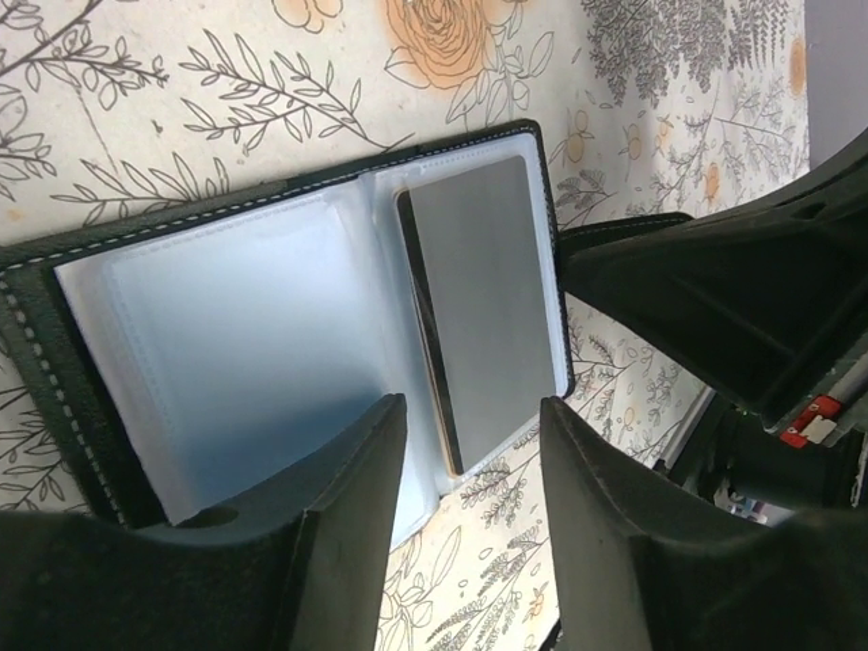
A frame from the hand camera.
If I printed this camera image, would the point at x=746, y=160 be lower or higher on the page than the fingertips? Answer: higher
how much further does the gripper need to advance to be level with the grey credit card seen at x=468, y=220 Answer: 4.9 cm
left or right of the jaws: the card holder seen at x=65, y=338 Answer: left
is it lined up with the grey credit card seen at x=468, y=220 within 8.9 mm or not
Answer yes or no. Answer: no
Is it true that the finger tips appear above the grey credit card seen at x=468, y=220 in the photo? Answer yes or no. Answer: no
